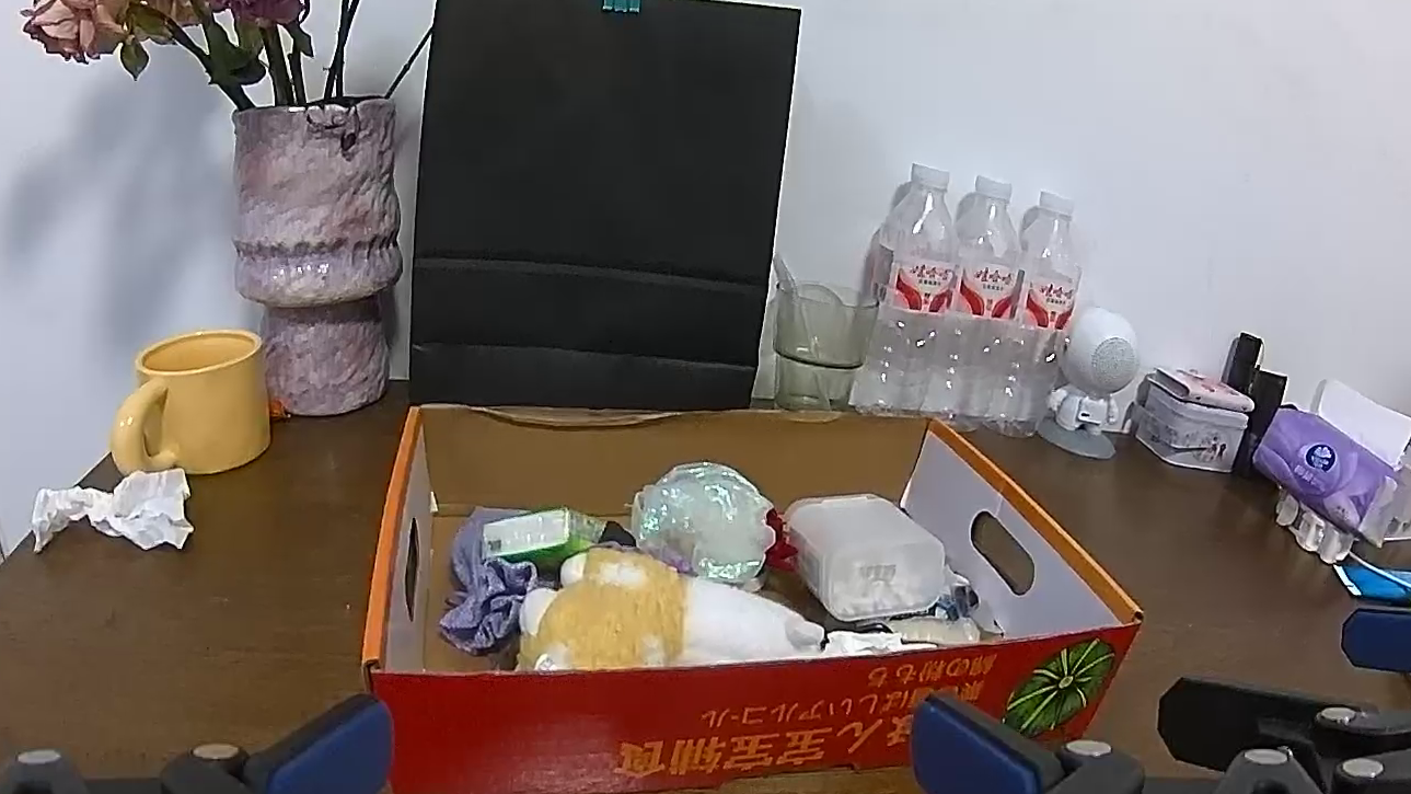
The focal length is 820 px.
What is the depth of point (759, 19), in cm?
48.0
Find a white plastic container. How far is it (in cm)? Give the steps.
Location: (867, 556)
Edge pixels: (797, 568), (939, 541)
Apparent span = sqrt((939 - 797)**2 + (568 - 541)**2) = 145 px
Real span ~ 7.5 cm
Distance from the camera = focal length * real span / apparent span = 820 * 7.5 / 145 = 42.4 cm
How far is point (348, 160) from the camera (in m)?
0.511
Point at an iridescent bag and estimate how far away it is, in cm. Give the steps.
Location: (703, 518)
Edge pixels: (639, 491), (772, 547)
Apparent span = sqrt((772 - 639)**2 + (547 - 491)**2) = 144 px
Real span ~ 6.9 cm
Distance from the camera = focal length * real span / apparent span = 820 * 6.9 / 144 = 39.3 cm
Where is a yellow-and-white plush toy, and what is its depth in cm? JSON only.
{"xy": [648, 617], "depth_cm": 32.4}
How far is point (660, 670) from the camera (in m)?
0.273
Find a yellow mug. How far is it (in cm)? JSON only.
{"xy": [205, 403], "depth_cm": 48.2}
